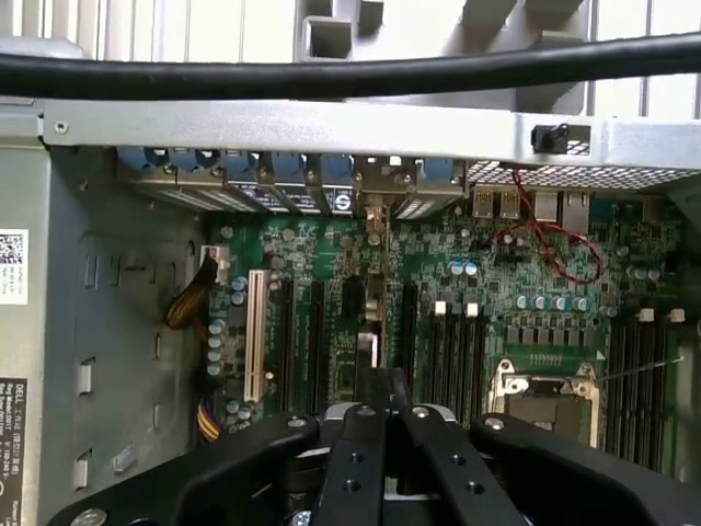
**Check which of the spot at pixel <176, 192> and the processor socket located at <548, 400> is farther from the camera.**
The processor socket located at <548, 400>.

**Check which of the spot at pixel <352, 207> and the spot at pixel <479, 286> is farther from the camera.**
The spot at pixel <479, 286>.

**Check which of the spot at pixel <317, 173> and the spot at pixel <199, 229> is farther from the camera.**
The spot at pixel <199, 229>.

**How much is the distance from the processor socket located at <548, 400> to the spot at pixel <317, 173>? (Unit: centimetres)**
Approximately 22.6 centimetres.

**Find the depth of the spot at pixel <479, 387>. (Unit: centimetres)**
Approximately 29.1 centimetres.

